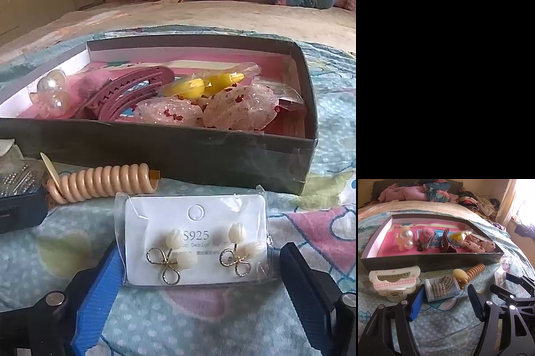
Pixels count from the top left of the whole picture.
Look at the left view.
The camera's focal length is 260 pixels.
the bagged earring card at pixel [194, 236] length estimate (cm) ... 6
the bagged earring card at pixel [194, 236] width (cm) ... 4
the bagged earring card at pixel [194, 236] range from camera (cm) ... 11
